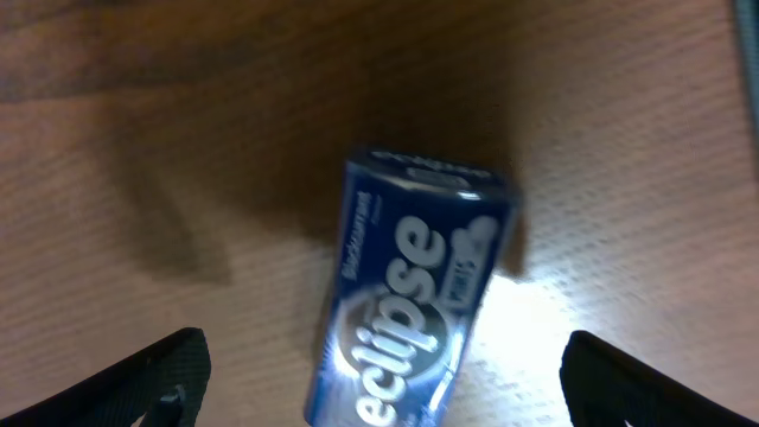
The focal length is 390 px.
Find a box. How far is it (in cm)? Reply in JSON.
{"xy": [428, 206], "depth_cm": 7.9}
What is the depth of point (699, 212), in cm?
10.2
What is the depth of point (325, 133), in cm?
9.7
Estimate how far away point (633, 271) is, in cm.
10.9
